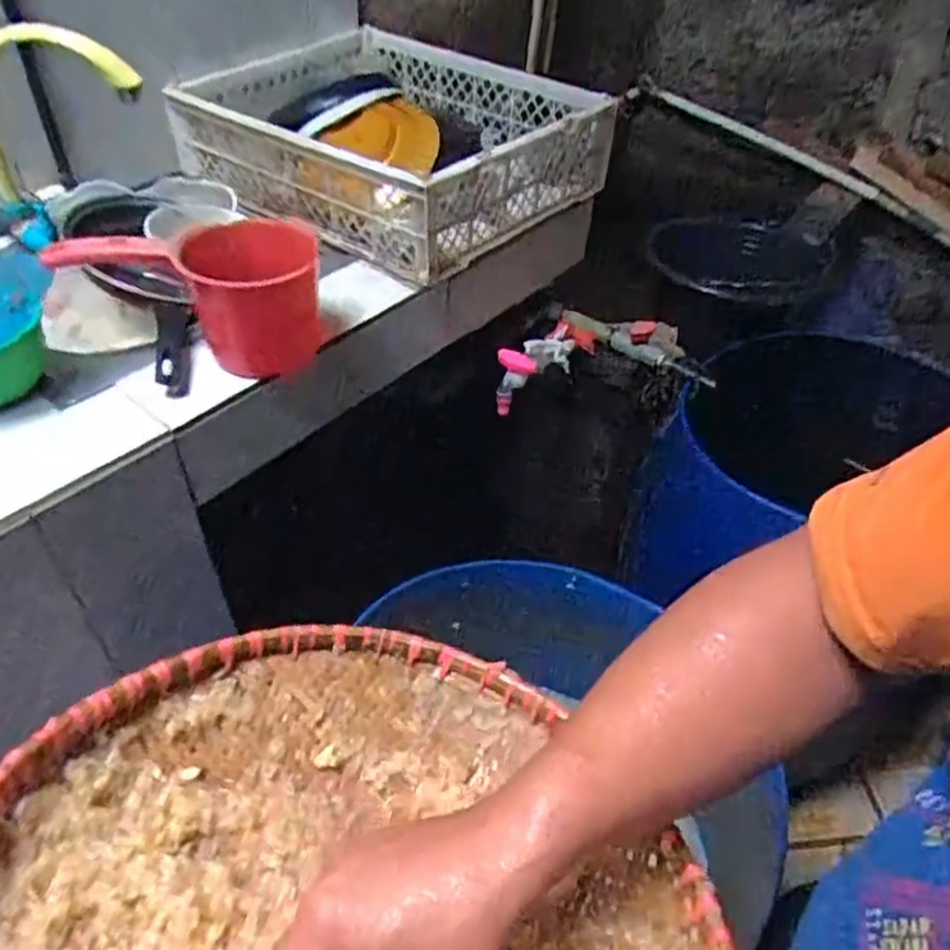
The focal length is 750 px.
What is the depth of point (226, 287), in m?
0.701
